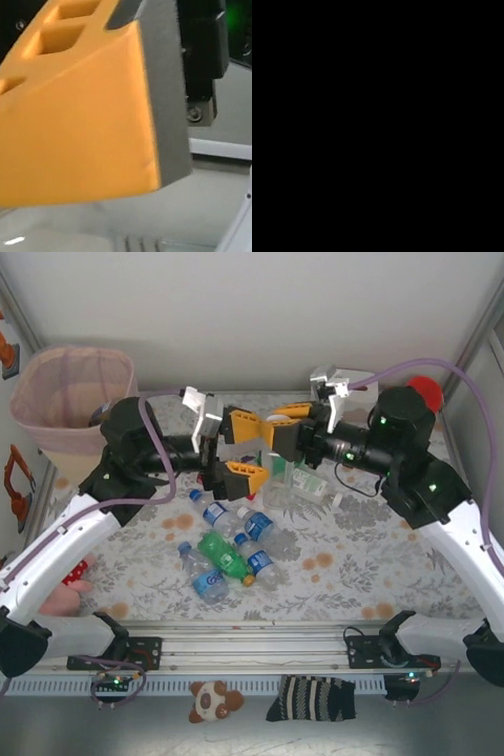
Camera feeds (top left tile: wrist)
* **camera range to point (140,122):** 78mm
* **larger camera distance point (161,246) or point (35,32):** point (161,246)
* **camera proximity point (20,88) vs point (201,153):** point (20,88)
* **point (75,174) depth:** 75mm
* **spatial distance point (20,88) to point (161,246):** 816mm
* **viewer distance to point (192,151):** 824mm
